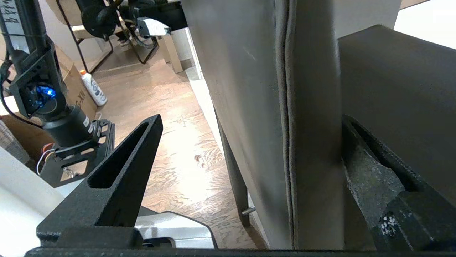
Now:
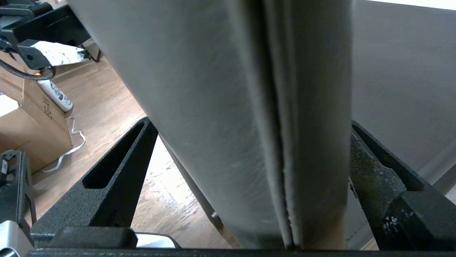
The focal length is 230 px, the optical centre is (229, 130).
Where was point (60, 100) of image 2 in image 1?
[95, 95]
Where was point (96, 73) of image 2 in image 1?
[137, 75]
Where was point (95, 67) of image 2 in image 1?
[140, 68]
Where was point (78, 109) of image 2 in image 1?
[108, 106]
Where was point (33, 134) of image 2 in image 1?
hidden
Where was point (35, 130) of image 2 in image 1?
hidden
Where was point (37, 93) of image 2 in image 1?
[75, 87]
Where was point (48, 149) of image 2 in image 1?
hidden
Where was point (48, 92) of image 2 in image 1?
[87, 87]
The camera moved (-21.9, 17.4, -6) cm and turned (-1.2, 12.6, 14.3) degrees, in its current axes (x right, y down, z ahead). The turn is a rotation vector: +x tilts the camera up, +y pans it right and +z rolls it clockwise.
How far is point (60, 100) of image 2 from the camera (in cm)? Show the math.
Same point in image 1: (95, 95)
Lens distortion: small
Without the rotation = (95, 95) rotated by (1.2, -12.6, -14.3) degrees = (9, 131)
Shift in x = 9 - 60 = -51 px
Pixels from centre = 9 - 229 = -220 px
Depth = (focal length · move right - pixels from centre · move ahead) / shift = (230 · (-21.9) - (-220) · (-6)) / (-51) = (-5037 - 1320) / (-51) = -6357 / (-51) = 124.6 cm
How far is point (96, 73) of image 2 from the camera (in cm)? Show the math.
Same point in image 1: (137, 75)
Lens distortion: small
Without the rotation = (137, 75) rotated by (1.2, -12.6, -14.3) degrees = (58, 97)
Shift in x = 58 - 96 = -38 px
Pixels from centre = 58 - 229 = -171 px
Depth = (focal length · move right - pixels from centre · move ahead) / shift = (230 · (-21.9) - (-171) · (-6)) / (-38) = (-5037 - 1026) / (-38) = -6063 / (-38) = 159.6 cm
